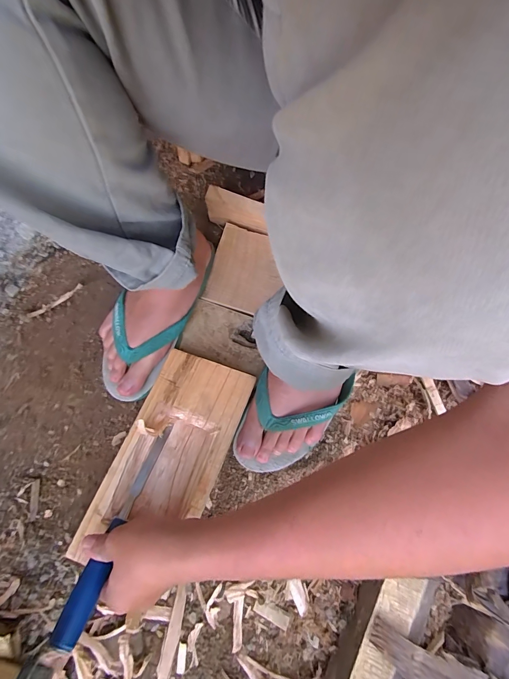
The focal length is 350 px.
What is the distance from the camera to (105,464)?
45.5 centimetres

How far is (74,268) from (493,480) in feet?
1.842

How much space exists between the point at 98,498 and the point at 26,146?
34.8 centimetres

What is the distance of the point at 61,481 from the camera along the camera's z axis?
0.438 m

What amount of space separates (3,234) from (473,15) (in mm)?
640

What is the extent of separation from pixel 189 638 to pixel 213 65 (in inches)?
22.48

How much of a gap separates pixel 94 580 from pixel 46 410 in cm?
22.8

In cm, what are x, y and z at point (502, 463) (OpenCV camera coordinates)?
(11.5, 5.7, 16.1)

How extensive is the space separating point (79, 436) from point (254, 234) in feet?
1.234

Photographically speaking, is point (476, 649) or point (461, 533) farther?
point (476, 649)

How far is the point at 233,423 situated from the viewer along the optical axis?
43.4 centimetres

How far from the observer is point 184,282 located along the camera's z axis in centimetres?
37.6

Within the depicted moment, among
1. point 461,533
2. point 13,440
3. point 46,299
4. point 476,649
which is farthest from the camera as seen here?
point 46,299

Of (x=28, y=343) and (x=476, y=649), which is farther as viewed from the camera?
(x=28, y=343)

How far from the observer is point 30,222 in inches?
9.70

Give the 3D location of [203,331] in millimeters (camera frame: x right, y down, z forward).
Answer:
(-74, -11, 505)

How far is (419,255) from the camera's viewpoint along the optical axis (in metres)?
0.063

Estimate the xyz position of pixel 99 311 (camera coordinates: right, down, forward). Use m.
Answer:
(-0.230, -0.042, 0.519)

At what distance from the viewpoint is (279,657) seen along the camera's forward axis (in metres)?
0.407

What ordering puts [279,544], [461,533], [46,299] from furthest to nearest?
1. [46,299]
2. [279,544]
3. [461,533]

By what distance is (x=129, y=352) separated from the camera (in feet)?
1.480

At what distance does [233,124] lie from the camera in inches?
12.44

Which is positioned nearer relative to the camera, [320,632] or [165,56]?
[165,56]
